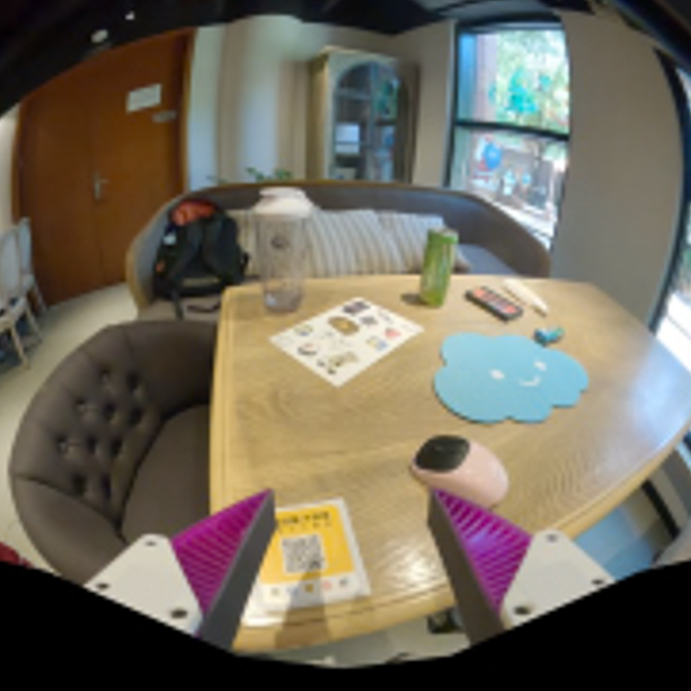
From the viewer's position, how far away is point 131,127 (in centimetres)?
197.6

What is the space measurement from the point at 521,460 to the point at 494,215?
5.547 ft

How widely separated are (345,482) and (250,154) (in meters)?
2.948

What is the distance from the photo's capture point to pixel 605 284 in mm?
1270

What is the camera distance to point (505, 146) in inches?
73.21

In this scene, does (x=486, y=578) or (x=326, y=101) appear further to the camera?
(x=326, y=101)

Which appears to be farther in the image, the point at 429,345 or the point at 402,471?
the point at 429,345

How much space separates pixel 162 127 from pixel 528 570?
3343 millimetres

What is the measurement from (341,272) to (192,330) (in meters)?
0.740

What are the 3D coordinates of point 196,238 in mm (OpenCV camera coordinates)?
(-627, -461, 1267)

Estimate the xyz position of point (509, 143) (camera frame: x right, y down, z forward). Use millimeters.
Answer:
(1141, -1440, 1800)

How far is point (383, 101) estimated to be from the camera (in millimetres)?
2418

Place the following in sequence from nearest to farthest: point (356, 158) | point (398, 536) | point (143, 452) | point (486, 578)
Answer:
point (486, 578) < point (398, 536) < point (143, 452) < point (356, 158)

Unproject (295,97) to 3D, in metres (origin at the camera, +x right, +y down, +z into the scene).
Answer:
(-0.434, -2.226, 2.328)

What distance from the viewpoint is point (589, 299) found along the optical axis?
815 millimetres

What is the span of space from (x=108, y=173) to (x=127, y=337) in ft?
8.915

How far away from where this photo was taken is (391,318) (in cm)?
59.4

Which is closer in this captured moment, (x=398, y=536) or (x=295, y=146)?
(x=398, y=536)

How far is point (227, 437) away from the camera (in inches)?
14.11

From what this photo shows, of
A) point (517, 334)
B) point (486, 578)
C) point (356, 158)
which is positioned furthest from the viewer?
point (356, 158)

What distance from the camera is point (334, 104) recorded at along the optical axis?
216.5 centimetres

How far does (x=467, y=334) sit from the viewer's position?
0.566 metres

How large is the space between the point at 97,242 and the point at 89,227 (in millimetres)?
187
